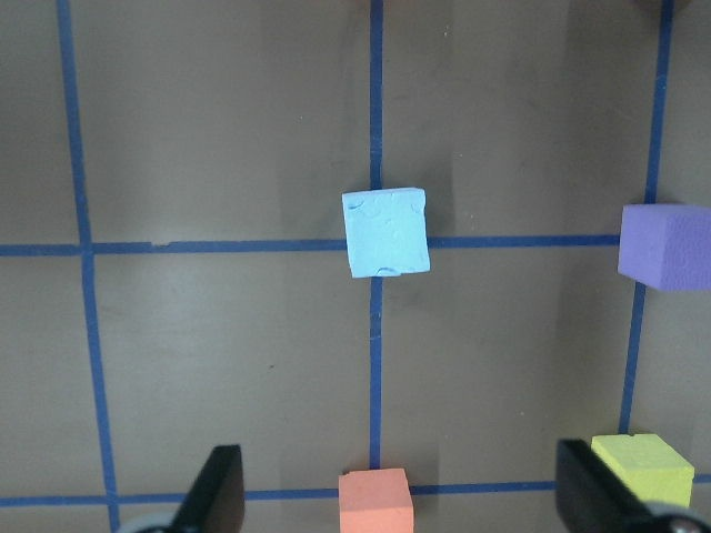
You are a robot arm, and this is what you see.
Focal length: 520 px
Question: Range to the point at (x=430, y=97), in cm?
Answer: 42.1 centimetres

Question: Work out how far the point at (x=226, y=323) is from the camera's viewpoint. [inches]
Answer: 17.8 inches

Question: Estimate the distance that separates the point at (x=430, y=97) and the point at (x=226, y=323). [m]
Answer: 0.258 metres

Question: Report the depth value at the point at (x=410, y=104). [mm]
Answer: 421 millimetres

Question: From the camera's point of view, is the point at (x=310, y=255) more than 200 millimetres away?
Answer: yep

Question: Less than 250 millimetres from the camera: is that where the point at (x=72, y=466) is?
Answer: nope

